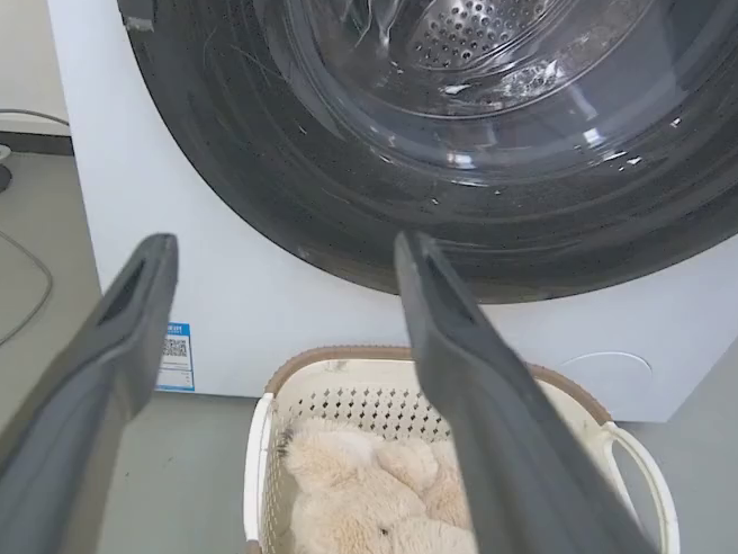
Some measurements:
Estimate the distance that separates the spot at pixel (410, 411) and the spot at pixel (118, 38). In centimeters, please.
roughly 41.2 cm
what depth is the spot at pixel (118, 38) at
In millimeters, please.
roughly 331 mm
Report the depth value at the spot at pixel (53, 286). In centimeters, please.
roughly 72.3 cm
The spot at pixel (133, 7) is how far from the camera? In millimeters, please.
roughly 291 mm
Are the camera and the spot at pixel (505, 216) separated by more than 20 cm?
yes
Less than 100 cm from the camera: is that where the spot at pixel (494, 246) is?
yes
